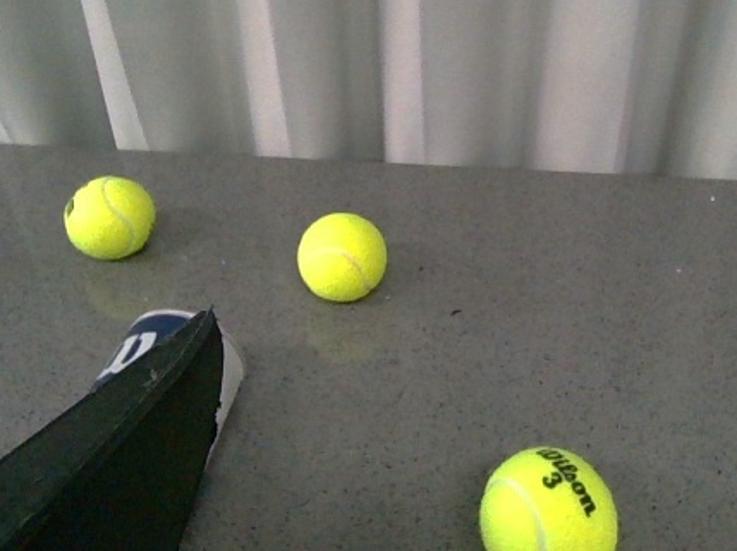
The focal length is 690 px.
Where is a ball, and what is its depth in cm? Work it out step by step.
Location: (547, 517)
Opposite edges: (480, 515), (617, 515)
Span in pixels = 617 - 480 = 137 px
Actual span ≈ 6.7 cm
Distance from the camera = focal length × actual span / span in pixels = 690 × 6.7 / 137 = 33.7 cm
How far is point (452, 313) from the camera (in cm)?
52.8
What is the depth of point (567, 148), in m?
0.732
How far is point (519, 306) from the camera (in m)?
0.537
